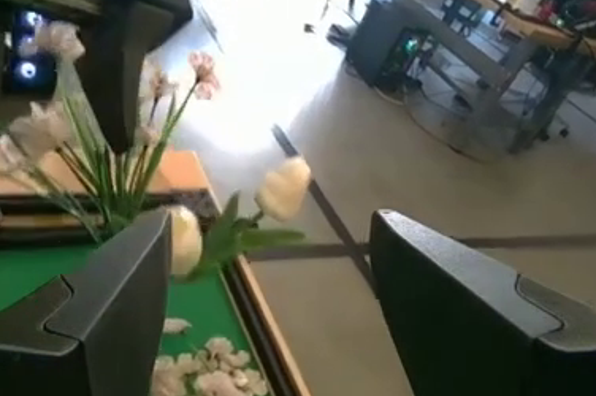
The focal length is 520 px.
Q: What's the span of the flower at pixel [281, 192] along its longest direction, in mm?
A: 42 millimeters.
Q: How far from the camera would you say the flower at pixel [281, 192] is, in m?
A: 0.322 meters.
